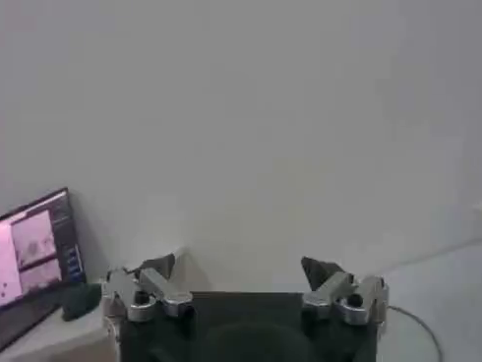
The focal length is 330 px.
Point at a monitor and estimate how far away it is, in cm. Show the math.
Location: (23, 248)
Edges: (8, 213), (36, 294)
Apparent span = sqrt((36 - 8)**2 + (294 - 213)**2) = 86 px
Actual span ~ 23.1 cm
Depth = focal length * actual span / apparent span = 330 * 23.1 / 86 = 88.6 cm
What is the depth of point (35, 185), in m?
0.853
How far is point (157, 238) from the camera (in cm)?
79.7
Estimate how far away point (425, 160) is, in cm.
64.1
